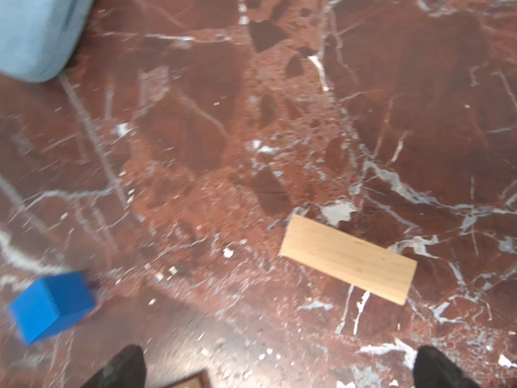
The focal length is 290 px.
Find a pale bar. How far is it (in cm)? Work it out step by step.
Pixel: (349, 258)
Endpoints: (285, 232), (411, 284)
Apparent span = sqrt((411 - 285)**2 + (284 - 232)**2) = 136 px
Real span ~ 7.6 cm
Depth = focal length * real span / apparent span = 290 * 7.6 / 136 = 16.2 cm
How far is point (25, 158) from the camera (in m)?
0.245
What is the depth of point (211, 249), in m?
0.204
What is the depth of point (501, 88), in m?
0.180
